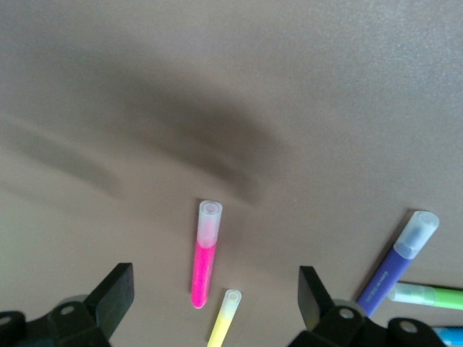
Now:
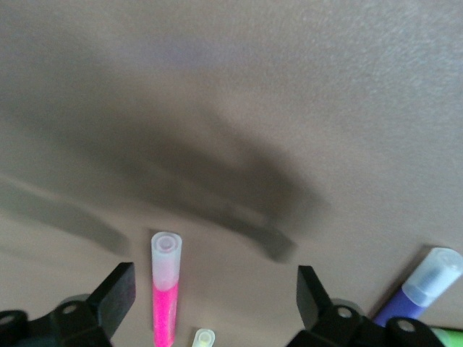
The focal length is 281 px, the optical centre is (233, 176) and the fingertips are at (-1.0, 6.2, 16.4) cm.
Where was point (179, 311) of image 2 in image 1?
[214, 270]
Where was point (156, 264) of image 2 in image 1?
[202, 224]
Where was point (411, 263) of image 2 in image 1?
[400, 225]
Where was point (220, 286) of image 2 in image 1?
[248, 248]
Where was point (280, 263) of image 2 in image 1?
[297, 228]
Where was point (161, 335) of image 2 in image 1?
[198, 291]
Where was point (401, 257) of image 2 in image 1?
[391, 220]
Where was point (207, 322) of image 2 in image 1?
[235, 281]
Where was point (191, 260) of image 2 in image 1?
[227, 224]
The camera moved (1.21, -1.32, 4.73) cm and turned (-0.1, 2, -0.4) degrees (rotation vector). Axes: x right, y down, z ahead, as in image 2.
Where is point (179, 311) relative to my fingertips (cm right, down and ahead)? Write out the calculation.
Match in image 1: (214, 270)
Lens distortion: small
Corrected for the turn = (214, 270) rotated by (0.1, -2, 0.4) degrees = (203, 270)
Disparity in y = 270 − 311 = -41 px
Pixels from centre = 270 − 176 = 94 px
Depth = (focal length × move down − pixels from centre × move ahead) ÷ disparity = (281 × (-1.32) − 94 × 4.73) ÷ (-41) = (-370.92 − 444.62) ÷ (-41) = -815.54 ÷ (-41) = 19.9 cm
Right of the camera = (x − centre x) × depth ÷ focal length = (179 − 233) × 19.9 ÷ 281 = -3.8 cm
Down from the camera = (y − centre y) × depth ÷ focal length = (311 − 176) × 19.9 ÷ 281 = 9.6 cm
Offset = (right, down, depth) − fingertips = (-3.8, 9.6, 19.9) − (-1.0, 6.2, 16.4) = (-2.8, 3.4, 3.5) cm
If I closed now, would that point be between the fingertips? no
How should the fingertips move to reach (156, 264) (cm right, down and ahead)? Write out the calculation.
Match in image 1: (202, 224)
Lens distortion: small
Corrected for the turn = (202, 224) rotated by (0.1, -2, 0.4) degrees = (192, 223)
Disparity in y = 223 − 264 = -41 px
Pixels from centre = 223 − 176 = 47 px
Depth = (focal length × move down − pixels from centre × move ahead) ÷ disparity = (281 × (-1.32) − 47 × 4.73) ÷ (-41) = (-370.92 − 222.31) ÷ (-41) = -593.23 ÷ (-41) = 14.5 cm
Right of the camera = (x − centre x) × depth ÷ focal length = (156 − 233) × 14.5 ÷ 281 = -4.0 cm
Down from the camera = (y − centre y) × depth ÷ focal length = (264 − 176) × 14.5 ÷ 281 = 4.5 cm
Offset = (right, down, depth) − fingertips = (-4.0, 4.5, 14.5) − (-1.0, 6.2, 16.4) = (-3.0, -1.7, -1.9) cm
If I closed now, would that point be between the fingertips? no
